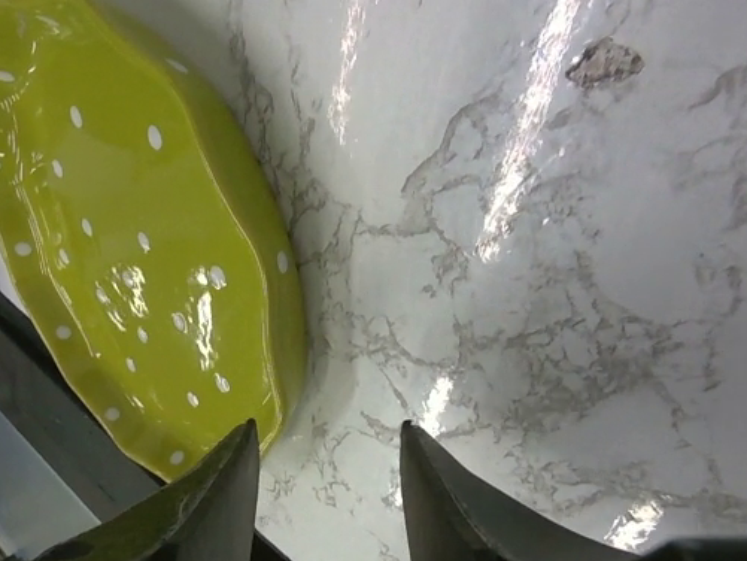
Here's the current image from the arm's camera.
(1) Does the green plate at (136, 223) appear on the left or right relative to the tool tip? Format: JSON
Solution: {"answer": "left"}
